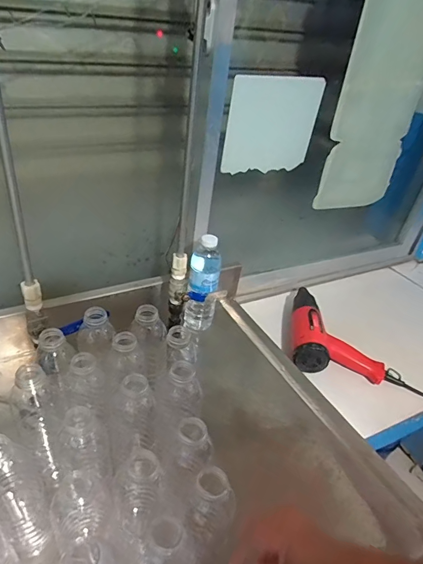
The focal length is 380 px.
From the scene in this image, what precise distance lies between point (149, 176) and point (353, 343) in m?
0.676

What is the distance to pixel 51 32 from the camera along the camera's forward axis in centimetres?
72.8

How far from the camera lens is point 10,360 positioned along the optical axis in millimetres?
663

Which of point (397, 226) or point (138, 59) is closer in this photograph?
point (138, 59)

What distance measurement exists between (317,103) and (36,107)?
0.555 metres

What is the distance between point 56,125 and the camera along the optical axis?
80.9 cm

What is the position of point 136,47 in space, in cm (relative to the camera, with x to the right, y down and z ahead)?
(-15.6, -47.2, 80.0)

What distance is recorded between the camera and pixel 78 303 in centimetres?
69.4

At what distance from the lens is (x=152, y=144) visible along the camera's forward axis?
91.2 centimetres

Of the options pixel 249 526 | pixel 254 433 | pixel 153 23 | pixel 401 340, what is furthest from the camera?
pixel 401 340

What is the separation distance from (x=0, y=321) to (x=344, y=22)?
1.028 m

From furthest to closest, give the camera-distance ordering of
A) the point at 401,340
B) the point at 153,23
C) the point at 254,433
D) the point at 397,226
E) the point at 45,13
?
the point at 397,226
the point at 401,340
the point at 153,23
the point at 45,13
the point at 254,433

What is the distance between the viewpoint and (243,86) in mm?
689

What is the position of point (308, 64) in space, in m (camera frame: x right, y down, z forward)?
(0.232, -0.528, 0.993)

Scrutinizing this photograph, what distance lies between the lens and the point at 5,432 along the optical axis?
0.574m

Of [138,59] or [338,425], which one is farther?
[138,59]

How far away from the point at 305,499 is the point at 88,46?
0.896 m

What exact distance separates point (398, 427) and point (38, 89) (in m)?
0.952

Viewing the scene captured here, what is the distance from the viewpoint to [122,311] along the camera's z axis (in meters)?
0.734

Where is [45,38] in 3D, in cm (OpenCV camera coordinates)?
(-31.7, -45.7, 73.2)

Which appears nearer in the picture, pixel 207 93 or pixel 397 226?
pixel 207 93

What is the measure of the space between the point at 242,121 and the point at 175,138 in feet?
0.750

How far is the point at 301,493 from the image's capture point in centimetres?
57.2
